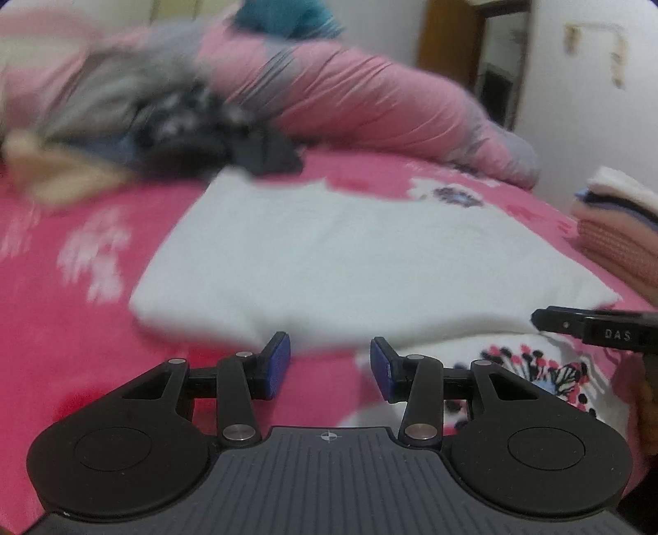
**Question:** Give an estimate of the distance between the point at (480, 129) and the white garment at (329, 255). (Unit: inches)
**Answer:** 36 inches

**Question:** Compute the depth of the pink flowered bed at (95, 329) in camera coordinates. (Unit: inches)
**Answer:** 5 inches

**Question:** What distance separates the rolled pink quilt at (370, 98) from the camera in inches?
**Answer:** 25 inches

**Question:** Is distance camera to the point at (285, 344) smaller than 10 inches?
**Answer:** Yes

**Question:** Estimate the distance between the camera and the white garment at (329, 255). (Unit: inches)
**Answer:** 9 inches

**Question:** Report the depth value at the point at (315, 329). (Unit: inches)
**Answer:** 6 inches

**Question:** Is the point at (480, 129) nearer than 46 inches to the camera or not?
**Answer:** Yes

